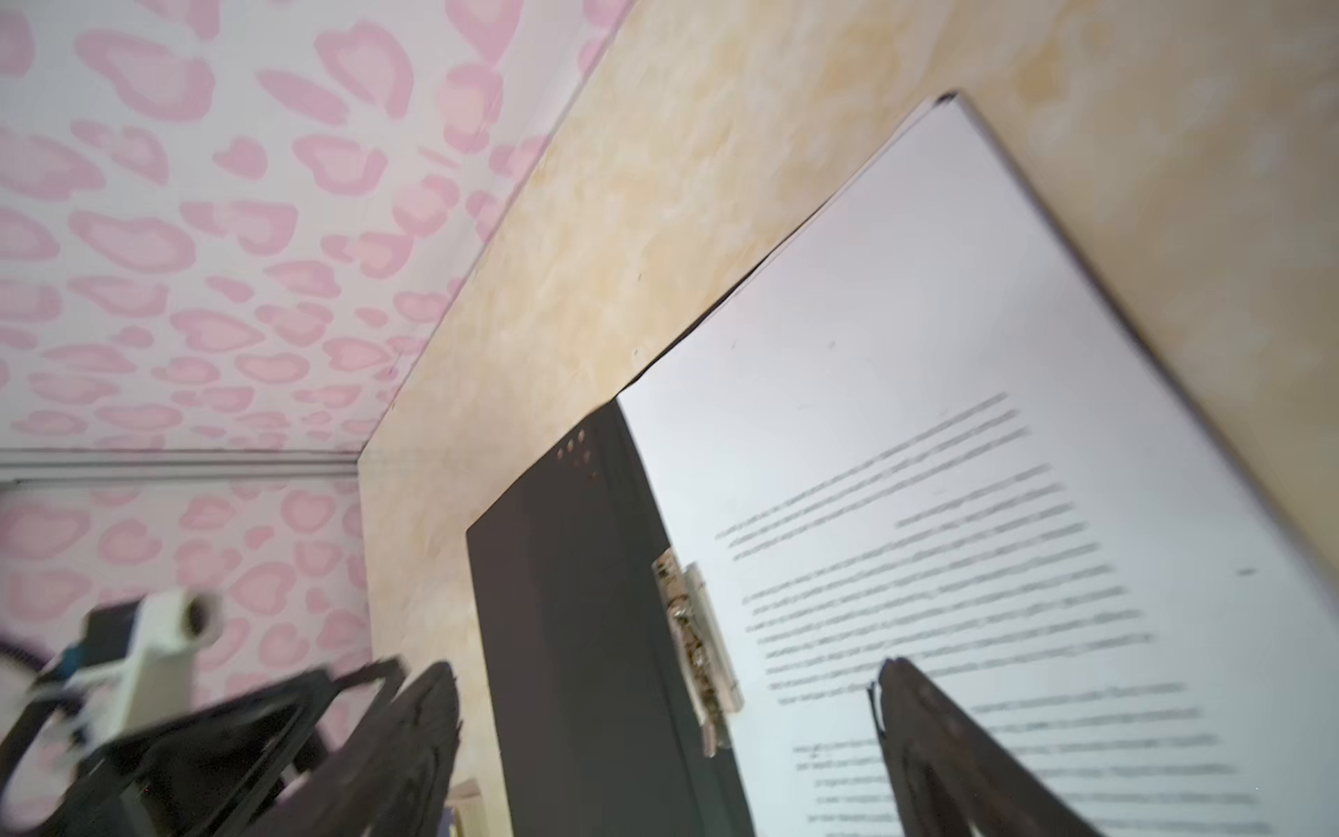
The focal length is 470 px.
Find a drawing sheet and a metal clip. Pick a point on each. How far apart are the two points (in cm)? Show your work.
Drawing sheet: at (941, 480), depth ~ 17.7 cm
Metal clip: at (704, 660), depth ~ 25.4 cm
Difference across the image ~ 13.1 cm
Depth difference = 25.4 - 17.7 = 7.7 cm
Distance = sqrt(difference across the image**2 + depth difference**2) = sqrt(13.1**2 + 7.7**2) = 15.2 cm
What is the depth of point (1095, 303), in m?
0.150
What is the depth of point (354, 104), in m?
0.361
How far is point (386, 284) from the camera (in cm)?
52.1
